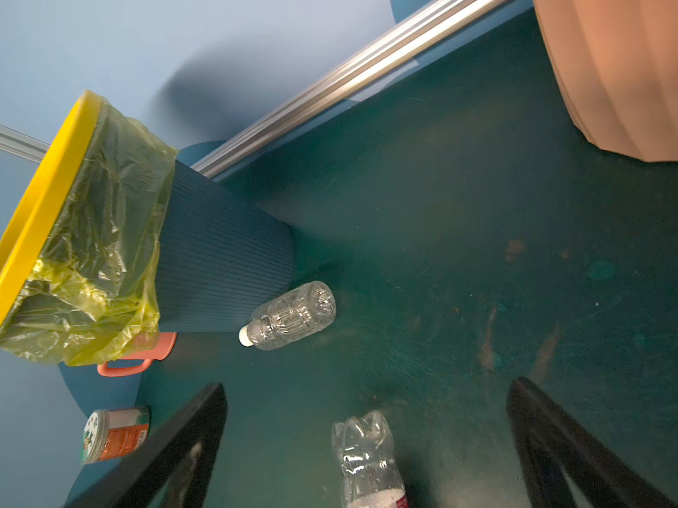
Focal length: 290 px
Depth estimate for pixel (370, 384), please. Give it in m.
About 0.347 m.
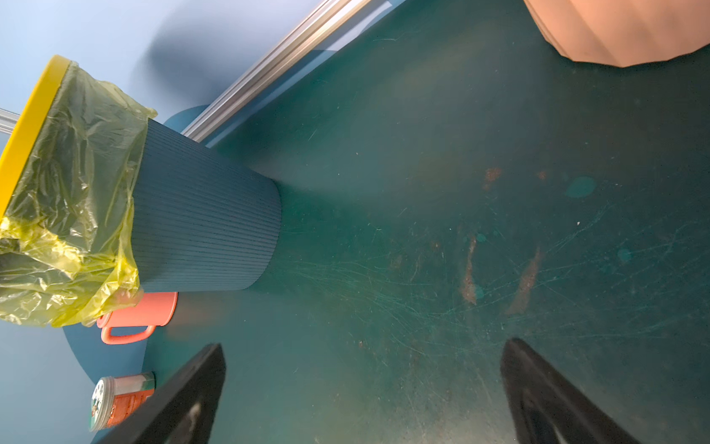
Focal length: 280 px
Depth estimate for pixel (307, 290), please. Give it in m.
About 0.402 m.
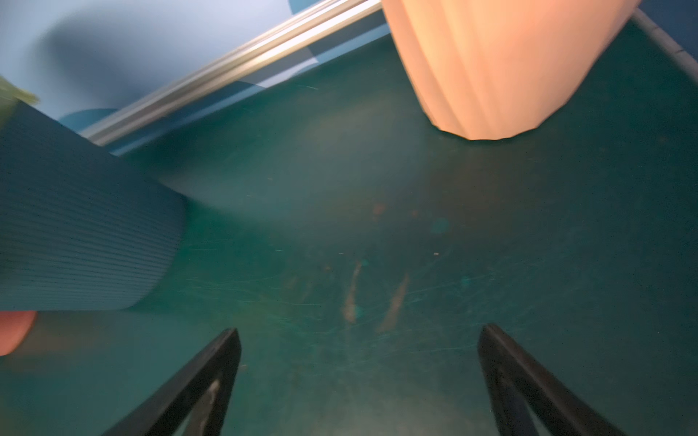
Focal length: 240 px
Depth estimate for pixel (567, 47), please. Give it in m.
About 0.164 m.
